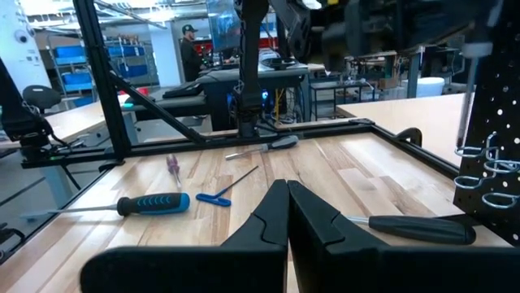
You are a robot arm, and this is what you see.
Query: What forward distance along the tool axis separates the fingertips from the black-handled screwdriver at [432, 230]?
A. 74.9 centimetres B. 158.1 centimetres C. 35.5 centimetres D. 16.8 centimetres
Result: D
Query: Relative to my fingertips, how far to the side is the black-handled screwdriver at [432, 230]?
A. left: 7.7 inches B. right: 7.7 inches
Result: B
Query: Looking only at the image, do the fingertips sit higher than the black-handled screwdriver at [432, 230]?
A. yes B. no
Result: A
